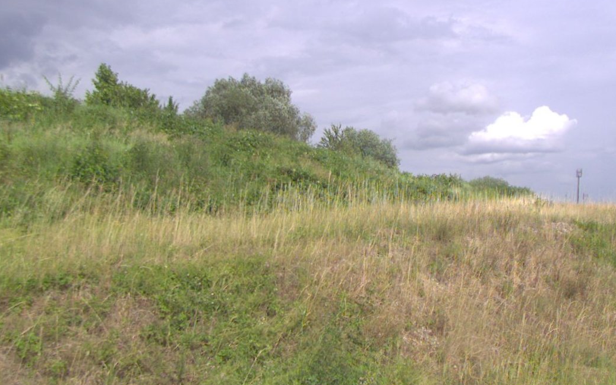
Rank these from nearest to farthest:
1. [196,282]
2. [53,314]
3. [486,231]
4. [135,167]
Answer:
[53,314], [196,282], [486,231], [135,167]

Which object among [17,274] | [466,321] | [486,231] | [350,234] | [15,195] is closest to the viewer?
[17,274]

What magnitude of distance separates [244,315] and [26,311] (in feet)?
6.84

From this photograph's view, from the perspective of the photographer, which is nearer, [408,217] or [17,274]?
[17,274]

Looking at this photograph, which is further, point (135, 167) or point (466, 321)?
point (135, 167)

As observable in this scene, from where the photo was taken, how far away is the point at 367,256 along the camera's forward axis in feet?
29.1

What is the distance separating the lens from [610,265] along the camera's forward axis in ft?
42.5

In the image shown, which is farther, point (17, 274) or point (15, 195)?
point (15, 195)

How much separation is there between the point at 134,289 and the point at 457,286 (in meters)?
5.22

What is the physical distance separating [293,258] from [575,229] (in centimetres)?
935

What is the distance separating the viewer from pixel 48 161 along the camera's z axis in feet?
43.8

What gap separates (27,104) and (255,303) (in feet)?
47.9

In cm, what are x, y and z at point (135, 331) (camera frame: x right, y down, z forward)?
(-163, 127, 563)

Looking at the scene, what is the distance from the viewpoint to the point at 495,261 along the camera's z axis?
10.5 metres

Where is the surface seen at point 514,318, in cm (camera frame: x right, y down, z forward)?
(328, 192, 905)

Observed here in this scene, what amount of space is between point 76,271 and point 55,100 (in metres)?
16.5

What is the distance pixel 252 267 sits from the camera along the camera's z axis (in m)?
7.34

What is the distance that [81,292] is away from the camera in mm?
5927

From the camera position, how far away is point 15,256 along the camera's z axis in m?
6.81

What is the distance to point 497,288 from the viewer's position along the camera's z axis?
9.80 meters

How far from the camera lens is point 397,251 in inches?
378

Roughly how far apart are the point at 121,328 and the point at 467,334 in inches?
184

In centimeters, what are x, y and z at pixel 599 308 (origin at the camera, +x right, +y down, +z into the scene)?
(539, 205, 1047)
